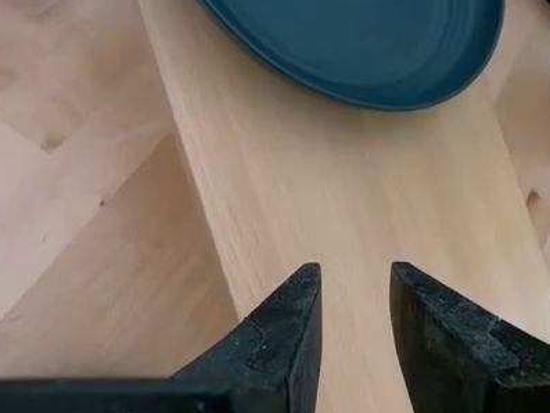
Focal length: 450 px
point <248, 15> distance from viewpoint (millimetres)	200
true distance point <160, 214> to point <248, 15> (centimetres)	17.7
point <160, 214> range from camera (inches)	13.2
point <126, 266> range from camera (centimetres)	32.1
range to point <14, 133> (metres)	0.310
